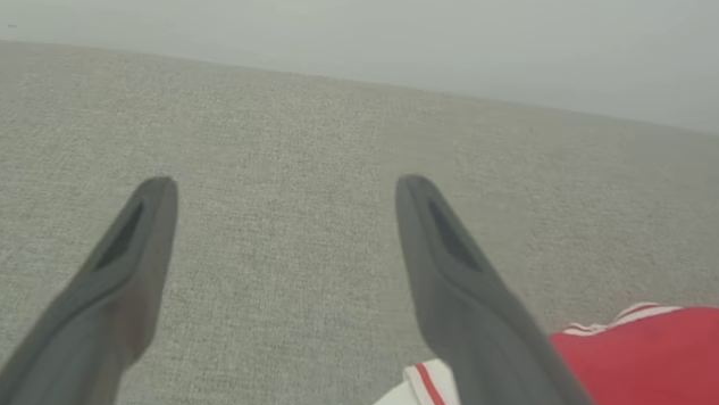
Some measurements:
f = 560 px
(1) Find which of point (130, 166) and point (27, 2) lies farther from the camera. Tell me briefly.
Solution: Point (27, 2).
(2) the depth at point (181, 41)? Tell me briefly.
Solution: Estimated at 59.6cm.
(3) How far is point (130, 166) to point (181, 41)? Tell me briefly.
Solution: Best guess: 33.7cm.
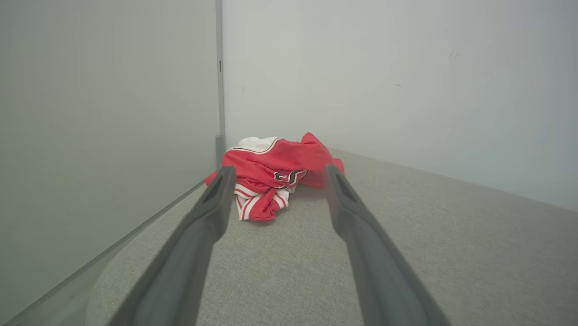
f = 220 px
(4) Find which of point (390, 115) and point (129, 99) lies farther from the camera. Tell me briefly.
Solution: Point (390, 115).
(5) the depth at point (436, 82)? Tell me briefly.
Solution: Estimated at 56.8cm.
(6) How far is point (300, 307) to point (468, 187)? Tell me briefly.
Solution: Best guess: 42.1cm.
